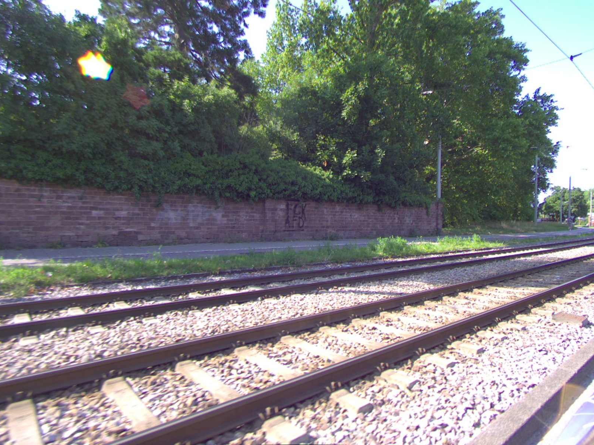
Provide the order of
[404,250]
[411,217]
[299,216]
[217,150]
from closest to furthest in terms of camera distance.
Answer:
[404,250], [217,150], [299,216], [411,217]

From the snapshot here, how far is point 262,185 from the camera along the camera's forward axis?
52.5 ft

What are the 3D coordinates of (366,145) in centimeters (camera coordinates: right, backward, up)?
(376, -1968, 395)

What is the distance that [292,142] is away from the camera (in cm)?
1917

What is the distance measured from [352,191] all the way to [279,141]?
4.70 metres

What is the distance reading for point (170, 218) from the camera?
1432 centimetres

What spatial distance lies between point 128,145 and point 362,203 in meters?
12.5

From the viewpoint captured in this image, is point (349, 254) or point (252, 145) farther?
point (252, 145)

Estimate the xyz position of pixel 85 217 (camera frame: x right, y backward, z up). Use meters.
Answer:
(-7.13, -12.53, 0.16)

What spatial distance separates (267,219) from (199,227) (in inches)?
129

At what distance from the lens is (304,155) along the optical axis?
20164 mm

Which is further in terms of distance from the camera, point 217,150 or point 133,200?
point 217,150

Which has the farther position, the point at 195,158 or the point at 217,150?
the point at 217,150

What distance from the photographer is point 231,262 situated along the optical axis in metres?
9.96

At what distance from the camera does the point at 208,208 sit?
50.2ft

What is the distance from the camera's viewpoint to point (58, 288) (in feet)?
22.8

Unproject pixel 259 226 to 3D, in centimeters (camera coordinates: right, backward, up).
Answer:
(-172, -1679, -16)

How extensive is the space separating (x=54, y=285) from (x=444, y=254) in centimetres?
1311

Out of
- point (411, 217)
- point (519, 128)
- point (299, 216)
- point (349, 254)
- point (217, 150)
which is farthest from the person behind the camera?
point (519, 128)

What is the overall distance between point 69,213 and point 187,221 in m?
3.99

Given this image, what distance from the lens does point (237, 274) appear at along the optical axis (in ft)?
30.5

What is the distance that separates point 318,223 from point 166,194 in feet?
25.7

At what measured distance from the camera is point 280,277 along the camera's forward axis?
8437 mm
